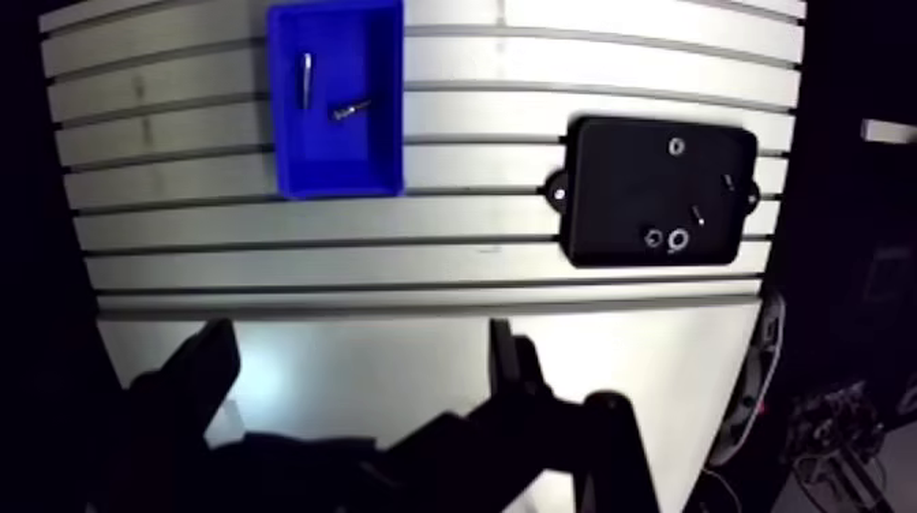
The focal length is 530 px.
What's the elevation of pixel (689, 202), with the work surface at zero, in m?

Around 0.000 m.

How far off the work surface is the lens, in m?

Around 0.469 m.

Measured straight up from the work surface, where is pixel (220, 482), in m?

Around 0.407 m.

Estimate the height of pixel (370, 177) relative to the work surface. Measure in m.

Around 0.027 m.

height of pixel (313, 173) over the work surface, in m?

Around 0.023 m.

